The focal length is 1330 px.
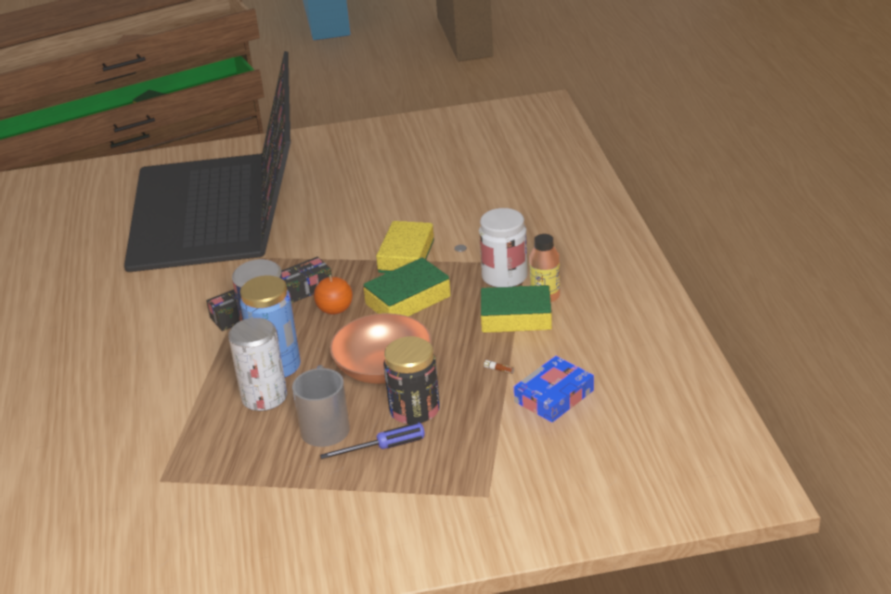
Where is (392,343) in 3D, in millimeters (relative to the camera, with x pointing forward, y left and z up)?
(1821, 73, -64)

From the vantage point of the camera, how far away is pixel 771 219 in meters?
3.313

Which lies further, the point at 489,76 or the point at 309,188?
the point at 489,76

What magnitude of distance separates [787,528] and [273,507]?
0.653m

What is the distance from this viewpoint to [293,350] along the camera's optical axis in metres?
1.933

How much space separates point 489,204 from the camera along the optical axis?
2308 mm

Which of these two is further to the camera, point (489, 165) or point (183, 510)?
point (489, 165)

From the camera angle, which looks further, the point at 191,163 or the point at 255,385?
the point at 191,163

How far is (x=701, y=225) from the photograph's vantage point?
331.4cm

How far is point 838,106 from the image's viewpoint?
12.370 feet

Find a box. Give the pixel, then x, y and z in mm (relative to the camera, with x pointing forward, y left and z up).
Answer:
(553, 388), at (1841, -150, -126)

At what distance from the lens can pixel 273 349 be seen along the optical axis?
6.043 ft

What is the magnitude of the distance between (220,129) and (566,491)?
2.264 meters

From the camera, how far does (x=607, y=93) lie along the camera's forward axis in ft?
12.900

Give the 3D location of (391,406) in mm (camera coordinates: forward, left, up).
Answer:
(1840, 75, -152)

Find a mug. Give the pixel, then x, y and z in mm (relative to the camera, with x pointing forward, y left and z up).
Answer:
[321, 406], at (1779, 166, -147)

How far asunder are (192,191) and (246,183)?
0.097 meters

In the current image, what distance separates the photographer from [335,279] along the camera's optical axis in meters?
2.052

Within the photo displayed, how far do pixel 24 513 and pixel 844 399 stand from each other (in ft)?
5.559
